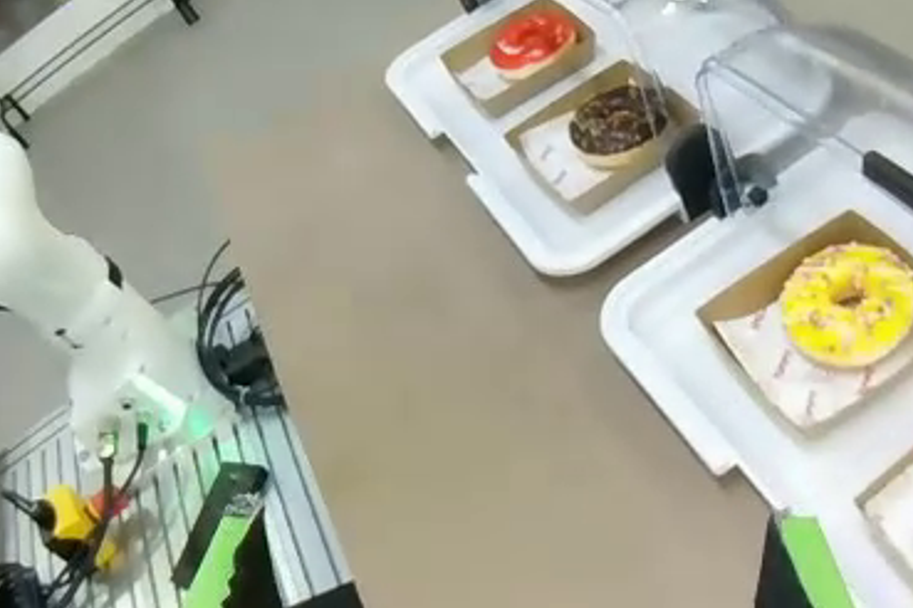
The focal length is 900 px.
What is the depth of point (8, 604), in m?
0.90
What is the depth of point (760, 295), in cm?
62.3
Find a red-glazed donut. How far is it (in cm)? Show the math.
Pixel: (528, 43)
Edge pixels: (489, 57), (571, 22)
Size in pixels = √((571 − 489)² + (57 − 22)²) = 89 px
Actual size ≈ 9.4 cm
Distance = focal length × actual size ÷ size in pixels = 900 × 9.4 ÷ 89 = 95.1 cm
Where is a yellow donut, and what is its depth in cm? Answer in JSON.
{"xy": [847, 302], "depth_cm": 58.6}
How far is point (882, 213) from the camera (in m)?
0.63
